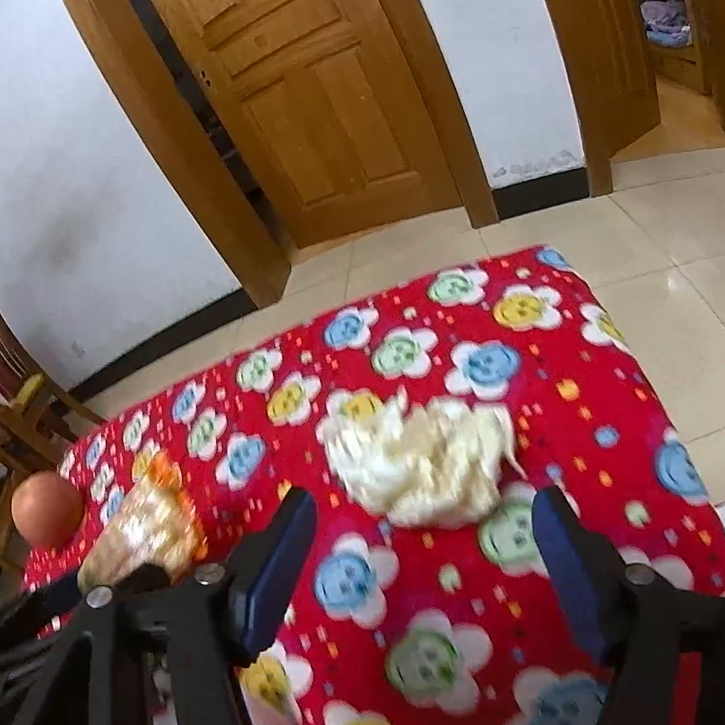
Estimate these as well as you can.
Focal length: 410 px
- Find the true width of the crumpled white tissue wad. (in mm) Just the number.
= 43
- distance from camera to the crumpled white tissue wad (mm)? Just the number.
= 133
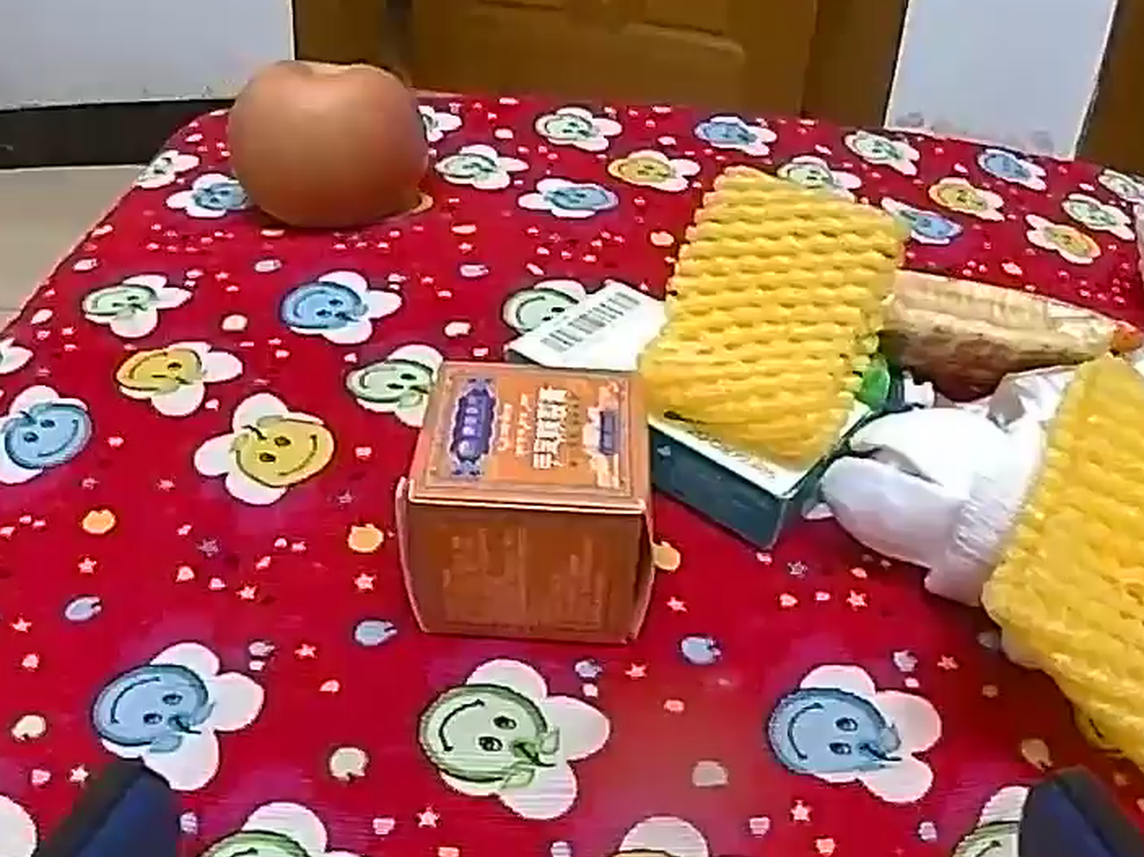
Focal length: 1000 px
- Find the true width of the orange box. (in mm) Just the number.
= 48
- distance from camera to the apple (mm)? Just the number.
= 336
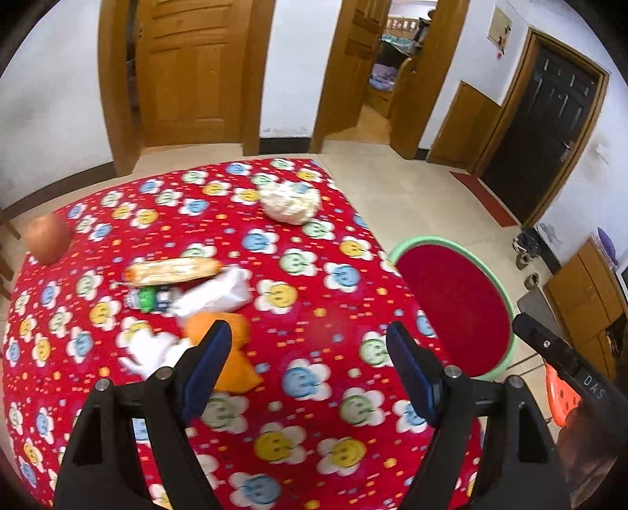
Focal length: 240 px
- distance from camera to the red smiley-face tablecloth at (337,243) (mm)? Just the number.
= 285
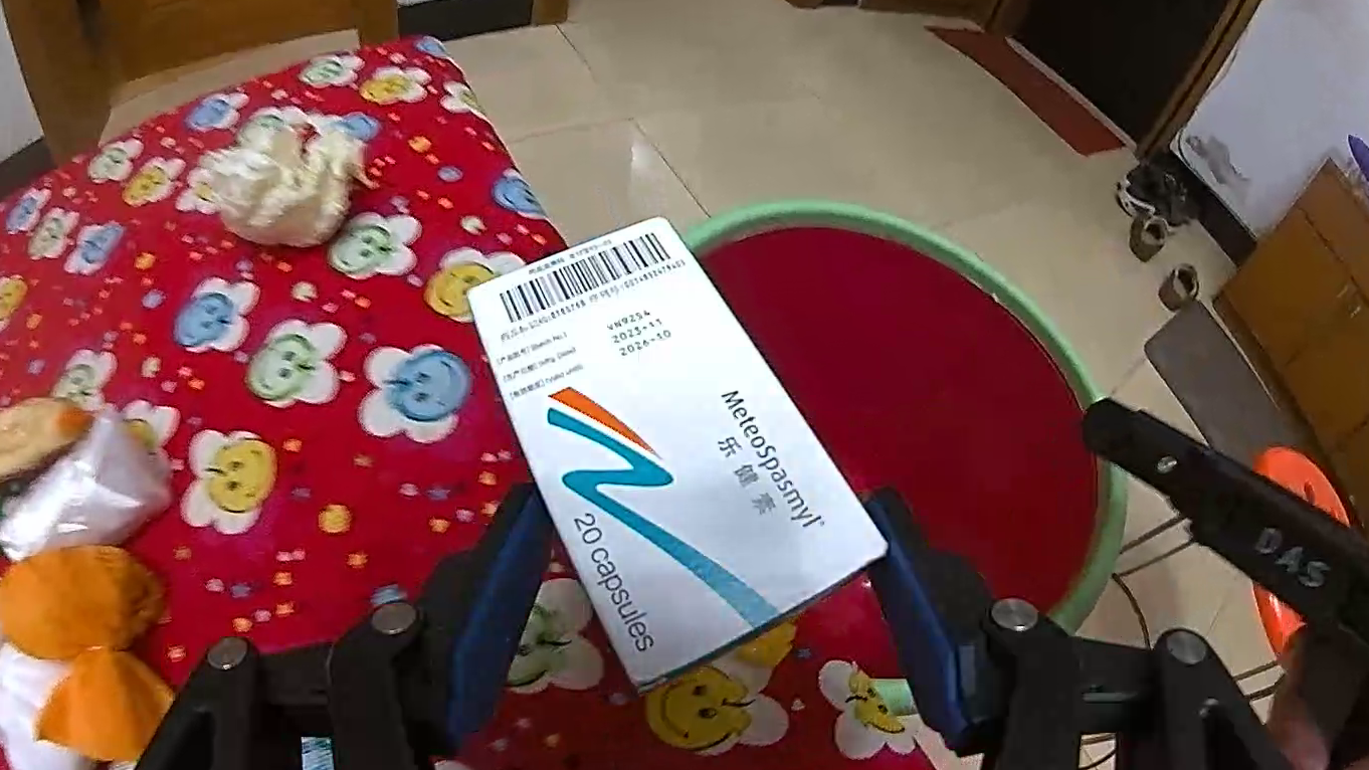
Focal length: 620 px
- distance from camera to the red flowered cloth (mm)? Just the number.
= 172
